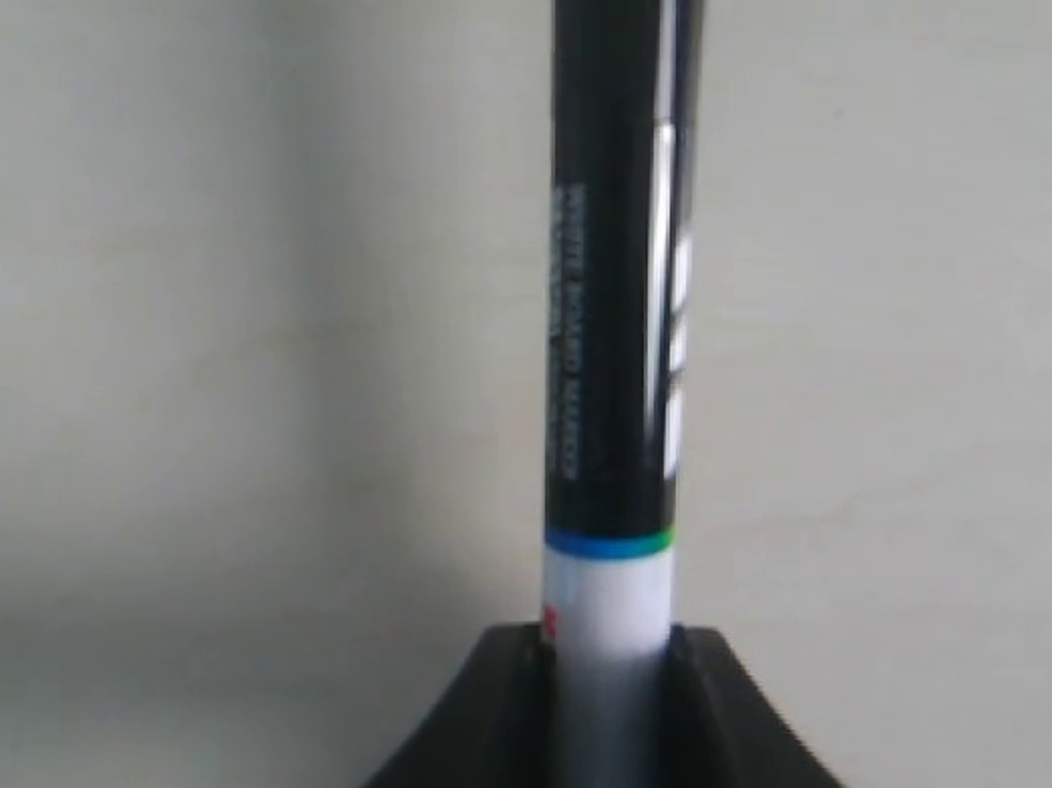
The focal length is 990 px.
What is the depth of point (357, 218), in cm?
12.1
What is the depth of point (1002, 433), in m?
0.13
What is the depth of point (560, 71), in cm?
9.2
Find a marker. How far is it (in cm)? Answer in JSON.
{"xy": [626, 61], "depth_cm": 8.9}
